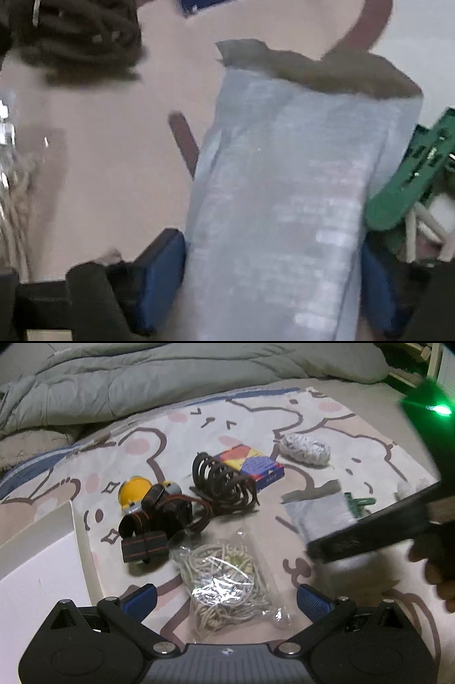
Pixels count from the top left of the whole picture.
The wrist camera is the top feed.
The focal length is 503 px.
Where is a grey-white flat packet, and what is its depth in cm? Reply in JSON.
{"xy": [294, 190], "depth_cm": 13.1}
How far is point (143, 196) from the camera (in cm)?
17.5
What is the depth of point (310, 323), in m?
0.114
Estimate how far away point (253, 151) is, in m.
0.139
